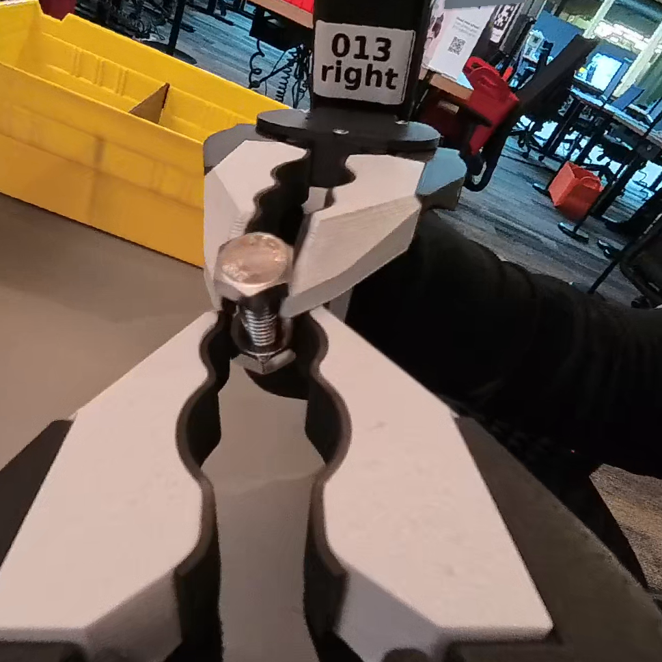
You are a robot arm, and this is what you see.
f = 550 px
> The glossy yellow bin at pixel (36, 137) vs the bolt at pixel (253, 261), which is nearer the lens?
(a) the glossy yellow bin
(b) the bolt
b
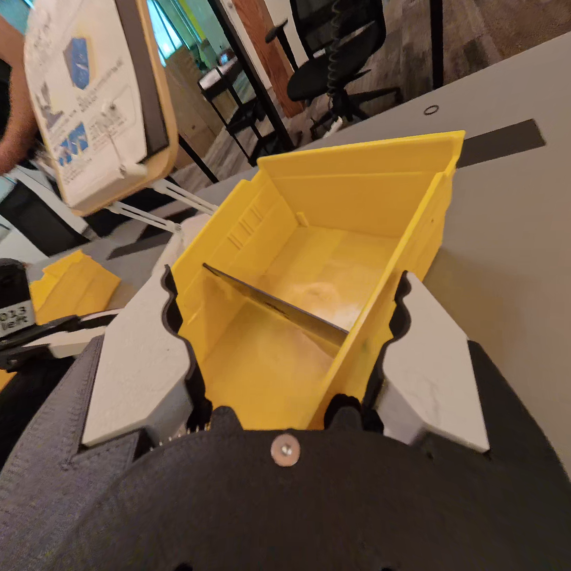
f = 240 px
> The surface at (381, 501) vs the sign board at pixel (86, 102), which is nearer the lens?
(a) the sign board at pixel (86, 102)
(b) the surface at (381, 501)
b
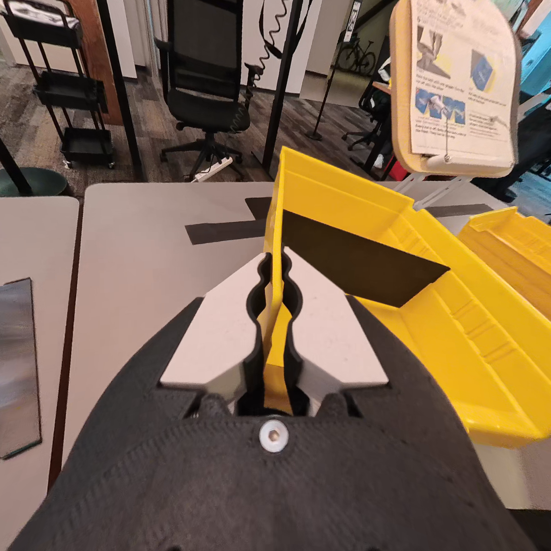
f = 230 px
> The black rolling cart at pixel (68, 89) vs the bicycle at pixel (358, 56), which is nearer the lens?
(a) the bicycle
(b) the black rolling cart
b
